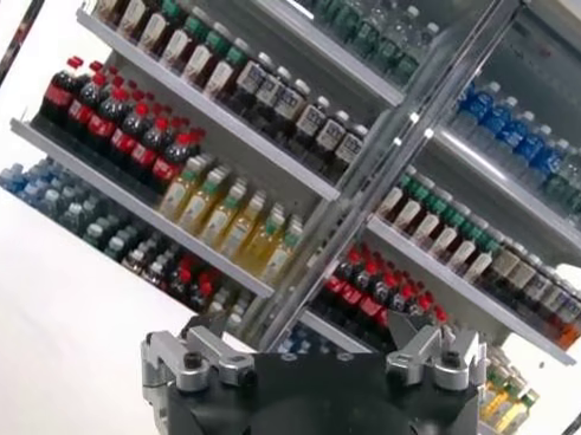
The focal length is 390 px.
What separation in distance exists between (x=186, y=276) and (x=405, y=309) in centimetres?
71.1

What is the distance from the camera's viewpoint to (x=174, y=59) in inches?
44.71

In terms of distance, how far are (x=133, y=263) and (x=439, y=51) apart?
107.6 cm

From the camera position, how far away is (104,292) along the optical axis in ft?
1.769

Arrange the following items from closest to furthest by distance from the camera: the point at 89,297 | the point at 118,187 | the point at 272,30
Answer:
1. the point at 89,297
2. the point at 118,187
3. the point at 272,30

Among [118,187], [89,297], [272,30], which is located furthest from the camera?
[272,30]

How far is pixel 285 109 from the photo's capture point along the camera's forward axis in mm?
1173

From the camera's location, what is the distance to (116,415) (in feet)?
1.255

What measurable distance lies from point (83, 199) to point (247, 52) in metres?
0.701

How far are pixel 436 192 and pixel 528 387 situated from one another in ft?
2.515

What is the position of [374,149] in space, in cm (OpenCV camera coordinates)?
(24.3, -19.7, 114.0)

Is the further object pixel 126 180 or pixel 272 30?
pixel 272 30

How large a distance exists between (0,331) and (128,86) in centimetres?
117.2

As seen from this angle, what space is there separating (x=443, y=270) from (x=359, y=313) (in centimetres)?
29.8

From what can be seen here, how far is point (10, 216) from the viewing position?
556 millimetres

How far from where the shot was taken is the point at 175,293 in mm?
1198

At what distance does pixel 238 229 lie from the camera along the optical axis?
3.869 ft

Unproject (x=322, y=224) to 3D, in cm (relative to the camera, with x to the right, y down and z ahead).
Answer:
(9.5, 2.0, 117.3)

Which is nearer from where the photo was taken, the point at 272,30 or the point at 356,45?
the point at 356,45

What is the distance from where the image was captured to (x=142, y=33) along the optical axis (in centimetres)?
113.1

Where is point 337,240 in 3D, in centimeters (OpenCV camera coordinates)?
(13.1, 6.4, 108.5)

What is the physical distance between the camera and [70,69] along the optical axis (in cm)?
112.4
